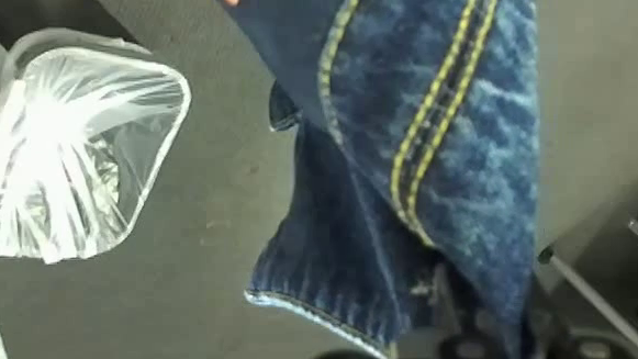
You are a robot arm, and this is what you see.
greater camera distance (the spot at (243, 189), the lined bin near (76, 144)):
the spot at (243, 189)
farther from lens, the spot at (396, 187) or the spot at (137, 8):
the spot at (137, 8)
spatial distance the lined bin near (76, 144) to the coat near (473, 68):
132 cm
